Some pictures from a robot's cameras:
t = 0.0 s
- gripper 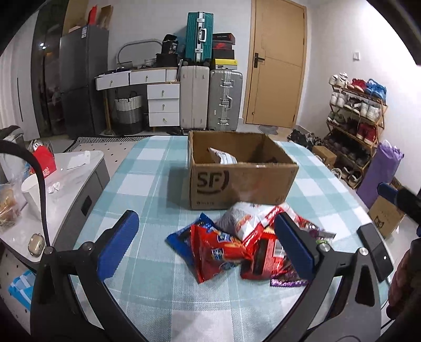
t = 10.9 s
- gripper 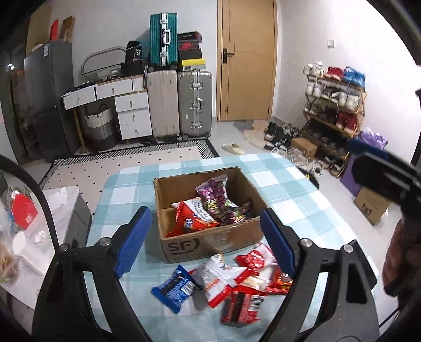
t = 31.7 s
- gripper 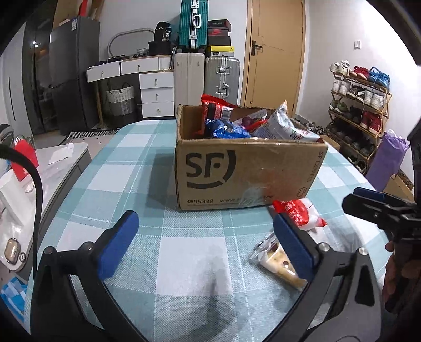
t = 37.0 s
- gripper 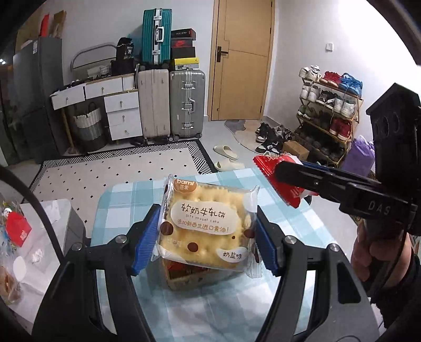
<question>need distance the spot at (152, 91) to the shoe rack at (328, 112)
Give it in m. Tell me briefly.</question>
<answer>Close to 2.06 metres.</answer>
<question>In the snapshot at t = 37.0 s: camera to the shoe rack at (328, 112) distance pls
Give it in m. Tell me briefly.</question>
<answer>It's 1.45 metres away.</answer>
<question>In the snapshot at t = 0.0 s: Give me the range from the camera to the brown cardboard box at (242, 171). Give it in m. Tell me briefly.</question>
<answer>Depth: 0.32 metres.</answer>
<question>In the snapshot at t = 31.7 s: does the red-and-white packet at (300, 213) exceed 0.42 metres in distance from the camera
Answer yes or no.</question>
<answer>no</answer>
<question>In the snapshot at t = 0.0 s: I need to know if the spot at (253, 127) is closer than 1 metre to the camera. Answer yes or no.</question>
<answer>no</answer>
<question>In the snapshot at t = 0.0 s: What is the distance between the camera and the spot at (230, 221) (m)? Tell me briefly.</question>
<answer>The camera is 0.28 metres from the spot at (230, 221).</answer>
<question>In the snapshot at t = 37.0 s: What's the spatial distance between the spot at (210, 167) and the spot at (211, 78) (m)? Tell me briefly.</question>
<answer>approx 1.63 metres</answer>
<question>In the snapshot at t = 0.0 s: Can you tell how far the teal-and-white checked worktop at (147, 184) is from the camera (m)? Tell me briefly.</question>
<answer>Approximately 0.43 metres.</answer>
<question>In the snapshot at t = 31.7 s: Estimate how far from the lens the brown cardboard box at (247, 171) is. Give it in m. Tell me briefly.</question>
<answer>Approximately 0.21 metres.</answer>
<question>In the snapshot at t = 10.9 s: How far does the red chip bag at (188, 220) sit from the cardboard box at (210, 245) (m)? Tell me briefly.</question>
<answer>Somewhere around 0.08 metres.</answer>
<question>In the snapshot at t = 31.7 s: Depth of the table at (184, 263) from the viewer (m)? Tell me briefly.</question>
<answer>0.18 metres or so.</answer>
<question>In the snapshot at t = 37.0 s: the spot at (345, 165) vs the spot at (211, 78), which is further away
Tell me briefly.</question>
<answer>It would be the spot at (211, 78).</answer>
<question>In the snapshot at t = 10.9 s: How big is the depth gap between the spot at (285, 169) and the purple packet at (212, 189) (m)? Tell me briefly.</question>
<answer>Just about 0.23 metres.</answer>
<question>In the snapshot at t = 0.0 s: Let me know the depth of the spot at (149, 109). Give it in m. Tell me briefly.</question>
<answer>Estimated at 1.94 metres.</answer>
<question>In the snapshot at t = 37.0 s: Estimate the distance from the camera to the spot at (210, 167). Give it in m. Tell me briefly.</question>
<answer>It's roughly 1.59 metres from the lens.</answer>
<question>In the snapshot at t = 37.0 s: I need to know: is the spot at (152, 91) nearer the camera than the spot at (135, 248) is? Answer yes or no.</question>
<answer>no</answer>
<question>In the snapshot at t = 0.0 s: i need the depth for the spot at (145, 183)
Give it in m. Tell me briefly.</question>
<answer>Approximately 0.44 metres.</answer>
